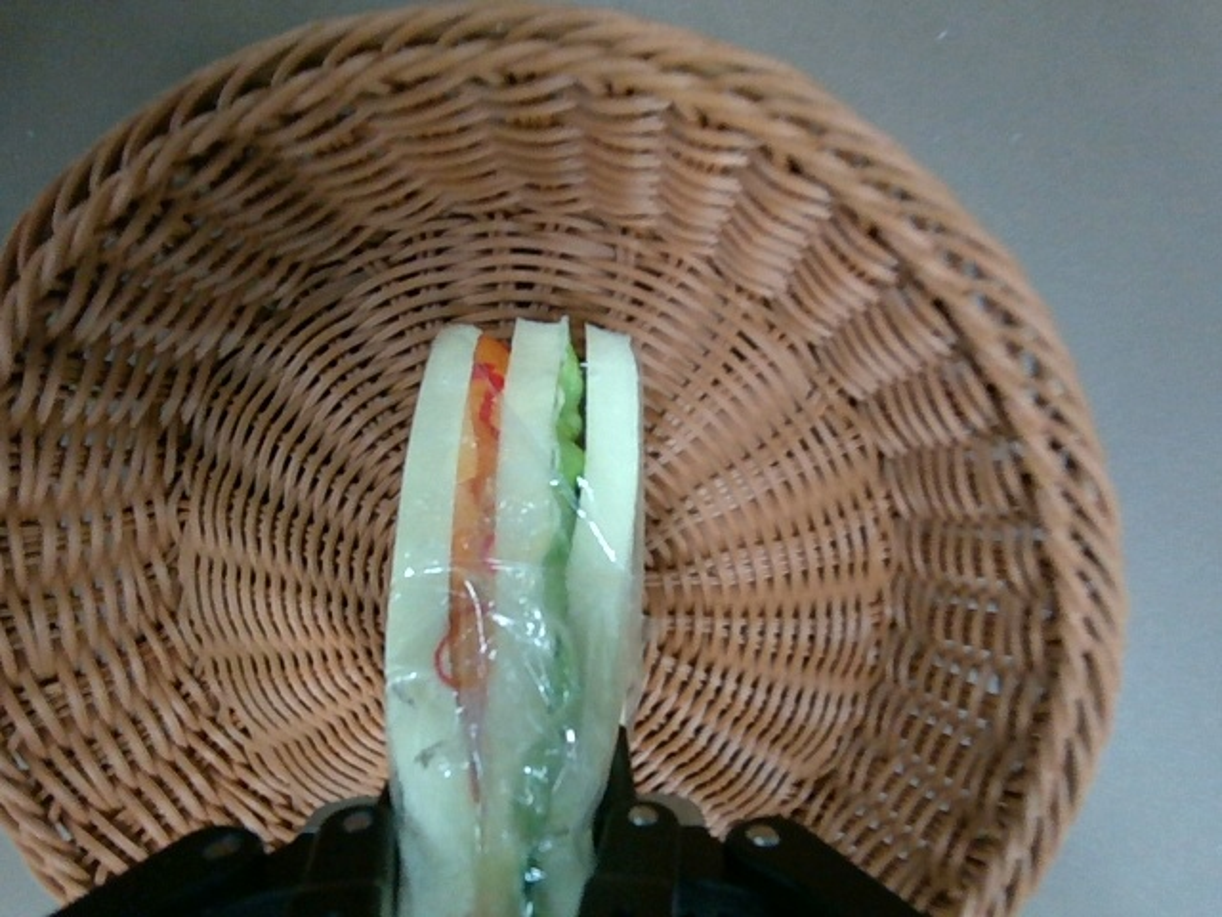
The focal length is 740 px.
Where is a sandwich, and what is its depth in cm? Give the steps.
Pixel: (510, 574)
Edge pixels: (388, 618), (640, 618)
Size in the image = 640 - 388 = 252 px
Actual size ~ 4.7 cm
Distance = focal length * actual size / size in the image = 740 * 4.7 / 252 = 13.8 cm
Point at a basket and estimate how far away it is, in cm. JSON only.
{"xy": [862, 476], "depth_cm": 20.5}
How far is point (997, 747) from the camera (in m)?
0.185
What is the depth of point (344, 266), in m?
0.204
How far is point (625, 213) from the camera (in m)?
0.189
